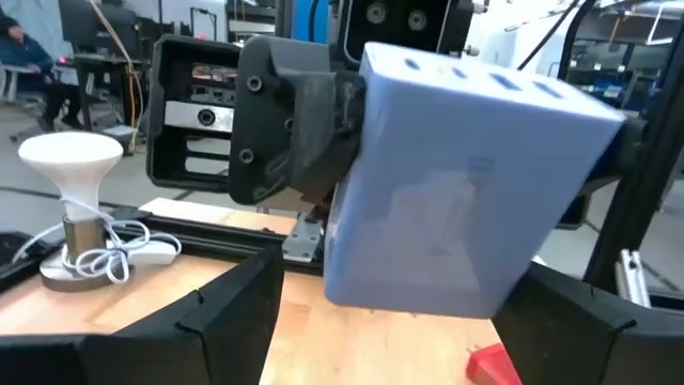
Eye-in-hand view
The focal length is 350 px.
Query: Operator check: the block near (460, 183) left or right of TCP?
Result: right
